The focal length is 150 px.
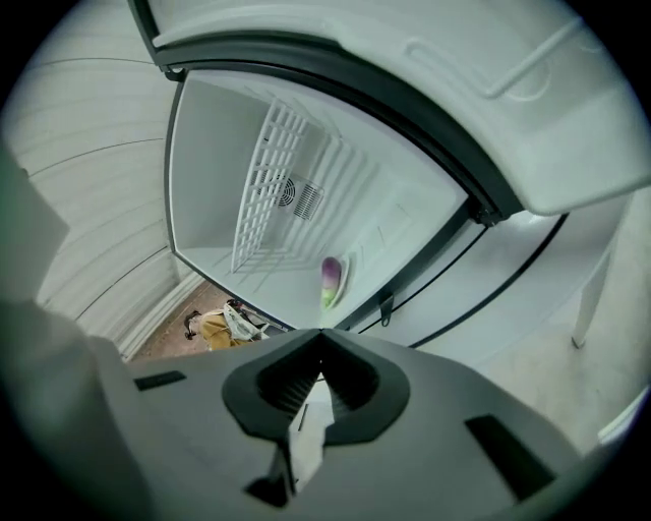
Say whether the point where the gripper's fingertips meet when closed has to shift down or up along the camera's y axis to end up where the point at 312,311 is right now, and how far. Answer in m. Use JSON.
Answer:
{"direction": "down", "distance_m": 0.086}

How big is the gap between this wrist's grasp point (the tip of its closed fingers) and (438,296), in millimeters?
168

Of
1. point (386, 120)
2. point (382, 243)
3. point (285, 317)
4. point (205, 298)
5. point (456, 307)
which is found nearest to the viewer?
point (386, 120)

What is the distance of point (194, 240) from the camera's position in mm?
331

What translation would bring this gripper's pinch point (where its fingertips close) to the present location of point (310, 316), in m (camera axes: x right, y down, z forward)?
(-0.028, 0.095, 0.259)

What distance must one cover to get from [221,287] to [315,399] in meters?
0.350

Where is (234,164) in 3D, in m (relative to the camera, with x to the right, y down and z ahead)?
(-0.223, -0.230, 0.315)

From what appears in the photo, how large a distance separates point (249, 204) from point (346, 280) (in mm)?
256

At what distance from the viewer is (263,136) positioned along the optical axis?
0.587ft

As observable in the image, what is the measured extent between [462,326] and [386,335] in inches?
4.89

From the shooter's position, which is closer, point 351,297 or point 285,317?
point 351,297

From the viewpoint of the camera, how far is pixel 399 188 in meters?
0.312

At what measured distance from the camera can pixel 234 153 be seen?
0.962 ft

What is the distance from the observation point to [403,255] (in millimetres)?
197

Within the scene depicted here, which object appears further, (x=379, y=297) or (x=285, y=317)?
(x=285, y=317)

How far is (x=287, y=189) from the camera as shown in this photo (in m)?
0.374

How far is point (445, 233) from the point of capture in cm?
15.8

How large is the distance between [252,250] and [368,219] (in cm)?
32.1

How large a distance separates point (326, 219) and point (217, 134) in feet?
1.060

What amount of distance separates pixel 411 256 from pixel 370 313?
155 mm

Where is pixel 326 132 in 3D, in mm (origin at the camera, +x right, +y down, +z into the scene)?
(3, -275, 286)

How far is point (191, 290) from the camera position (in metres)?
2.424

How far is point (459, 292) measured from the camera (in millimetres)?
145

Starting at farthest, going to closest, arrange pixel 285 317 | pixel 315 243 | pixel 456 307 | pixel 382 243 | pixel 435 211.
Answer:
pixel 315 243
pixel 285 317
pixel 382 243
pixel 435 211
pixel 456 307

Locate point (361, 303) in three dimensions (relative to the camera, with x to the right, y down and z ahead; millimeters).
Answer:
(62, 79, 251)

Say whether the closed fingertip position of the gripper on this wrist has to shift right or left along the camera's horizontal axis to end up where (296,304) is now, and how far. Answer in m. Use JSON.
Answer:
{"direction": "left", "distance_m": 0.064}

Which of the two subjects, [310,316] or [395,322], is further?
[310,316]
